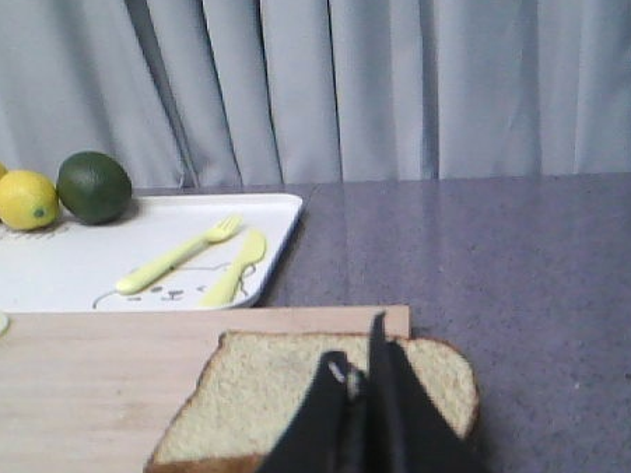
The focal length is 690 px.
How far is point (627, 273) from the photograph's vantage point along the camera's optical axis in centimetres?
51.2

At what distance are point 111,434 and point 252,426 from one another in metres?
0.080

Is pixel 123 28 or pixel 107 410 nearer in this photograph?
pixel 107 410

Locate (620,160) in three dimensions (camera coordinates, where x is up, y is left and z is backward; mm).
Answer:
(85, -338, -750)

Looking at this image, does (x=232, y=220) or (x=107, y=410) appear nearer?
(x=107, y=410)

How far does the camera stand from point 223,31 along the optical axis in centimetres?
74.4

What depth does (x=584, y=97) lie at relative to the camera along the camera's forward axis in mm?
719

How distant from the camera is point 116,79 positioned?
791mm

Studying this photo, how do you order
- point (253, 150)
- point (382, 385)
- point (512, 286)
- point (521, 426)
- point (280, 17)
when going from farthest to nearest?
point (253, 150), point (280, 17), point (512, 286), point (521, 426), point (382, 385)

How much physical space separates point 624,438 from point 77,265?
17.81 inches

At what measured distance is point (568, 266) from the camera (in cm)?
53.2

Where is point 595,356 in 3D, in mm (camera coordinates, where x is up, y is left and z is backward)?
(-72, -167, -409)

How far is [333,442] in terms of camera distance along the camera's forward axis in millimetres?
84

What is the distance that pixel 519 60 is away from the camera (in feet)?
2.365

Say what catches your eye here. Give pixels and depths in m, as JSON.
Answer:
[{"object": "bread", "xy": [258, 403], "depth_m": 0.337}]

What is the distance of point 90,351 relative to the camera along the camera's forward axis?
43.2 centimetres

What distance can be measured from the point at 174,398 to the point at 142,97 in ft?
1.595
